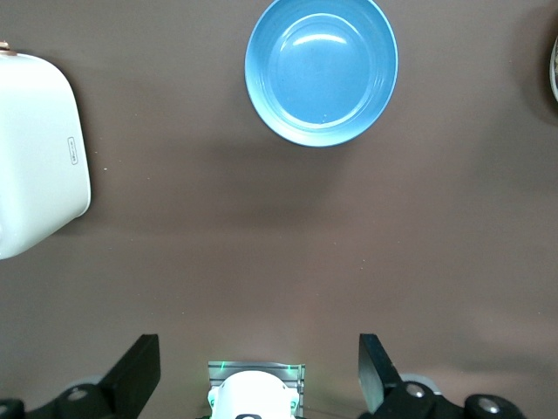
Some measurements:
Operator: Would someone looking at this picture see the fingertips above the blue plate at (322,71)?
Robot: no
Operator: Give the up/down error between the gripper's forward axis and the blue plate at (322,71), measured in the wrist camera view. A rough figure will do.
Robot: 228 millimeters up
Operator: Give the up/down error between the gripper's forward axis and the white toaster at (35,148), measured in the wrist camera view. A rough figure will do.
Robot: 117 millimeters up
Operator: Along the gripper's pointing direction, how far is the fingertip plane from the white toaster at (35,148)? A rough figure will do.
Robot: ~236 millimeters
